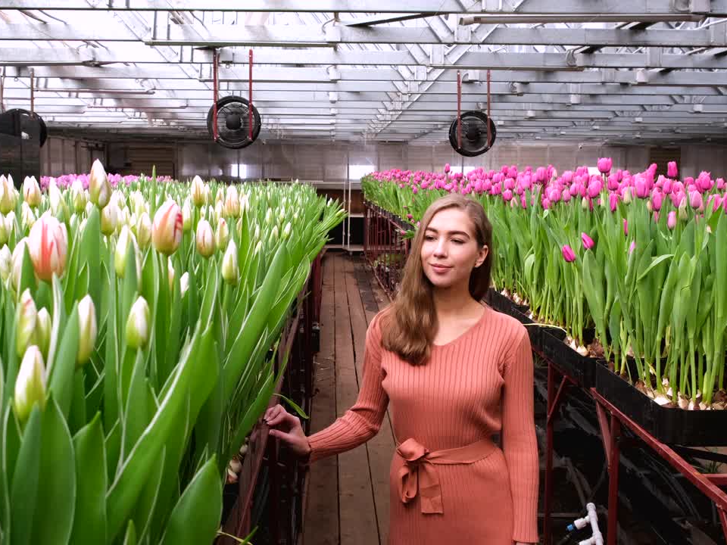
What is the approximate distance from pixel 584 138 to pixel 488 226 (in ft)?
67.4

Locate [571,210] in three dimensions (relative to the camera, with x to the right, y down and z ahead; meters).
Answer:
(0.63, -0.19, 2.61)

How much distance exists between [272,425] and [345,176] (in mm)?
22150

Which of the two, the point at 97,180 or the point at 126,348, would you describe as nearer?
the point at 126,348

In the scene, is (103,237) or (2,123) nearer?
(103,237)

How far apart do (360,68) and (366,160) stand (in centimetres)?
1144

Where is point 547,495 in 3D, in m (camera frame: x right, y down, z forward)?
(0.53, 0.65, 2.52)

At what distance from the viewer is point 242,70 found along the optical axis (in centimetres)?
1052

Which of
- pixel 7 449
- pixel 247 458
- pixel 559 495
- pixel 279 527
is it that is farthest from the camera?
pixel 559 495

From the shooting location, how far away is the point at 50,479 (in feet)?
1.46

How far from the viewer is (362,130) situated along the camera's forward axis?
63.7ft

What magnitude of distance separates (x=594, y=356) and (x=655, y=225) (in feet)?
1.22

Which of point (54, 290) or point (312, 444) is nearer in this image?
point (54, 290)

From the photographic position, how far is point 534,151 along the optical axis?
23297 mm

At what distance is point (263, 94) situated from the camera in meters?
13.3

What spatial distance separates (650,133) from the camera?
19.3m

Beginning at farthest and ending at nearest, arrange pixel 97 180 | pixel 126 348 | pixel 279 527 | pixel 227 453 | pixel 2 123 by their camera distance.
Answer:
pixel 2 123 > pixel 279 527 > pixel 97 180 > pixel 227 453 > pixel 126 348

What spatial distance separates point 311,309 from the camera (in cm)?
433

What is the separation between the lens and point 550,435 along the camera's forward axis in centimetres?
238

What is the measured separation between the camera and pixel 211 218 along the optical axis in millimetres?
1505

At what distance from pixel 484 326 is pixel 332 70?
9182 mm

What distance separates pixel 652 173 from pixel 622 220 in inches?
29.3

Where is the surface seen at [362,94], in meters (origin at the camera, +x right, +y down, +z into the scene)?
(-0.02, -2.67, 12.96)
